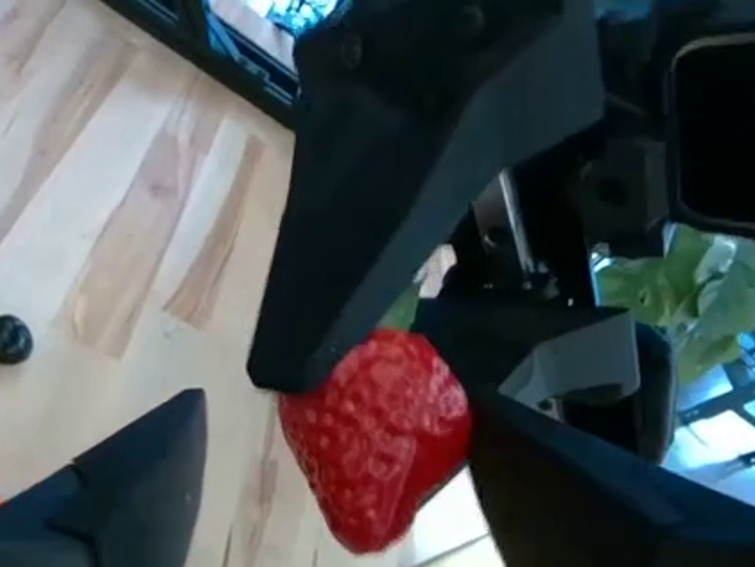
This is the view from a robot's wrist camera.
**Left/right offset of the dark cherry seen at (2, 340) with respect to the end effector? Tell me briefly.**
Maybe 149 millimeters to the left.

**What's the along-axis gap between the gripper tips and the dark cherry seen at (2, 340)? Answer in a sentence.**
That'd be 159 millimeters.

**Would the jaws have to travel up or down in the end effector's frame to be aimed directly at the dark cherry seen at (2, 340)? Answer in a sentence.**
Shift down.

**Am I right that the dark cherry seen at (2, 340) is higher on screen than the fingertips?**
Yes.

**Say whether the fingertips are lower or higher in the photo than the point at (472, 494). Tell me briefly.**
In the photo, the fingertips appear higher than the point at (472, 494).

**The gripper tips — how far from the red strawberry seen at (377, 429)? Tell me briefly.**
Something like 25 millimeters.

